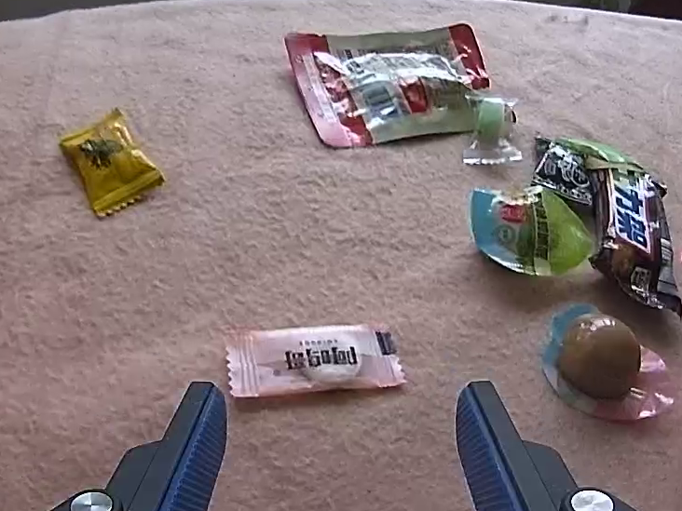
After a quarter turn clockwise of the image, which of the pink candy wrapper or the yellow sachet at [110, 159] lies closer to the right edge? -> the yellow sachet
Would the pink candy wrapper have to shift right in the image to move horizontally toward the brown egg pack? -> yes
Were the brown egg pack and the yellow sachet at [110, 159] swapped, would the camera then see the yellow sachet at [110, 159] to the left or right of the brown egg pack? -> right
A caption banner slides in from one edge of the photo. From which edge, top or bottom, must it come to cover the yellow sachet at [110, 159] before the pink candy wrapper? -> top
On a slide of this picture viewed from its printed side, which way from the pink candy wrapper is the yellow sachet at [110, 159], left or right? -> left
